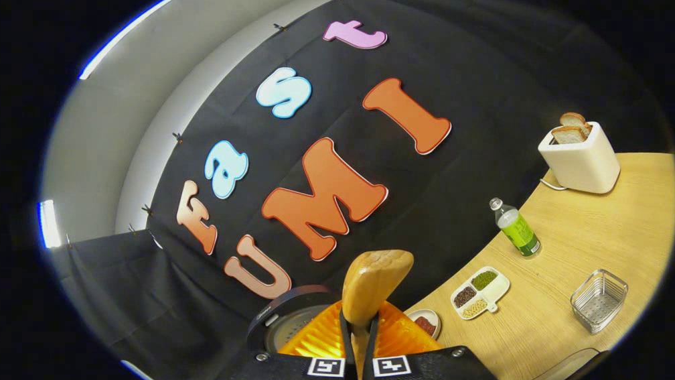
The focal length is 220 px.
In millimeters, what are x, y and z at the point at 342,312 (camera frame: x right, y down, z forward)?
(1, 81, 107)

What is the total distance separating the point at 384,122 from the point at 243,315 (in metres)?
1.039

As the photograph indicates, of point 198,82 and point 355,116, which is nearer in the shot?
point 355,116

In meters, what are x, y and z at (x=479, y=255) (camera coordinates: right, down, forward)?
(0.452, 0.232, 0.549)

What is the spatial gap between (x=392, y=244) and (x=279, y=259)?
0.394m

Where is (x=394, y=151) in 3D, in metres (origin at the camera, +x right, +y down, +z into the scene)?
(0.164, -0.128, 0.606)

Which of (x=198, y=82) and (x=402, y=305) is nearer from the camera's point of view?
(x=402, y=305)

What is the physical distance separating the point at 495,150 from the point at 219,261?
1102mm

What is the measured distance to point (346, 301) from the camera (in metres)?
0.102

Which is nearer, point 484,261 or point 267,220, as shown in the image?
point 484,261

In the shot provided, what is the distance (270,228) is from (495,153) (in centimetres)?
79.3

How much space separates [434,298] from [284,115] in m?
0.851

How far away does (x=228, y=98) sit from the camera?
0.753m

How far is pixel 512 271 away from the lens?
36.5 centimetres

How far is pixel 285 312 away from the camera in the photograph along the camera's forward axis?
238 mm

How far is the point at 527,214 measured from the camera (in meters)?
0.466

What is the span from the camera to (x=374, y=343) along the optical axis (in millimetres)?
77

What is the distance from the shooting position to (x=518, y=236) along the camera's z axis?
0.346m

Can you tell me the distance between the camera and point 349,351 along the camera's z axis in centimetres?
7.0

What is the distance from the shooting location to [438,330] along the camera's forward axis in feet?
1.308

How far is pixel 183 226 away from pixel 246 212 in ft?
1.205
